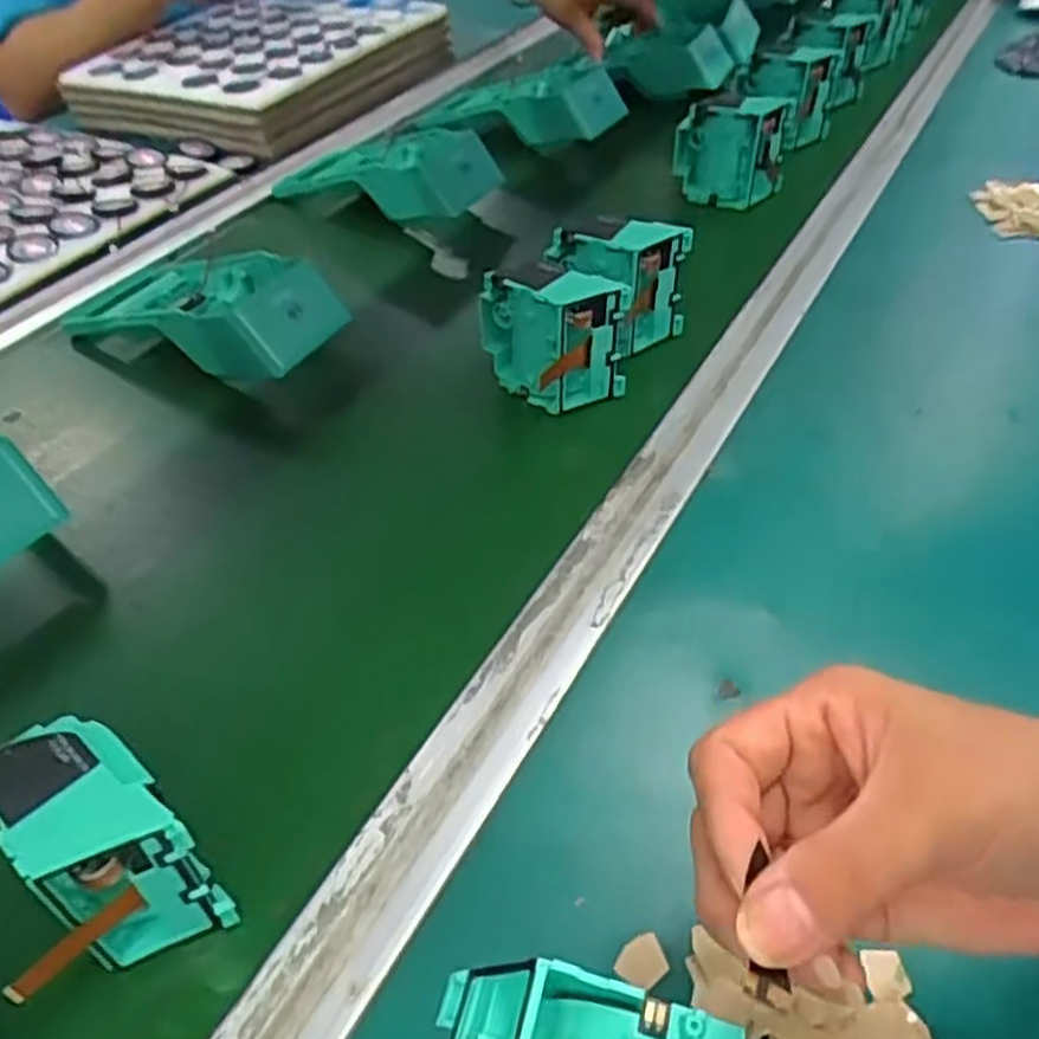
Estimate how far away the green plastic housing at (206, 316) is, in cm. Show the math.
Edges: (71, 338), (341, 301)
Actual size ≈ 17.3 cm
Apparent size = √((341 - 71)² + (338 - 301)²) = 273 px
Focal length ≈ 880 px
Depth = focal length × actual size / apparent size = 880 × 17.3 / 273 = 55.8 cm
